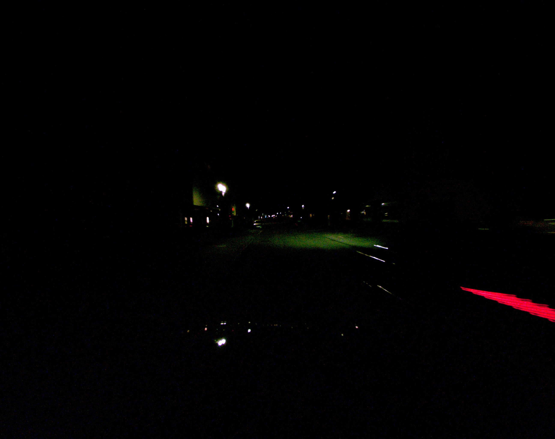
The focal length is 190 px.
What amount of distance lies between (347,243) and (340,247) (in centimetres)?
146

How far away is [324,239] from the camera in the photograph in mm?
14717

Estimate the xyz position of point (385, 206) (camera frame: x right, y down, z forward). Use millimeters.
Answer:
(11883, -1703, 21589)

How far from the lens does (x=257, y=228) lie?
32.8 metres

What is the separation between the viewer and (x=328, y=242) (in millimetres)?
12960

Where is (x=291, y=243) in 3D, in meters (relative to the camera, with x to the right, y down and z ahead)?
(0.92, 1.48, 13.45)

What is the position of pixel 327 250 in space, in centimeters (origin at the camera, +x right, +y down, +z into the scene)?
(254, 146, 1004)

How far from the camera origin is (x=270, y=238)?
53.2 ft

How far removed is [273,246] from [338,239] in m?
5.16

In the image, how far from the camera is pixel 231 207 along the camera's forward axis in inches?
1326

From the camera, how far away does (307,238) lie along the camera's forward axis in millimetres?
15868

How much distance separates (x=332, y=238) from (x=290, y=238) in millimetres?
3476

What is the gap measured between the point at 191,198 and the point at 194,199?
0.24m

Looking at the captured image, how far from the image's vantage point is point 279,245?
1241 centimetres

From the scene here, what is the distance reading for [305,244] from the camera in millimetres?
12551

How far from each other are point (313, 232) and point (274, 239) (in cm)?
671

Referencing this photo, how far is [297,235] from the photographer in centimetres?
1833
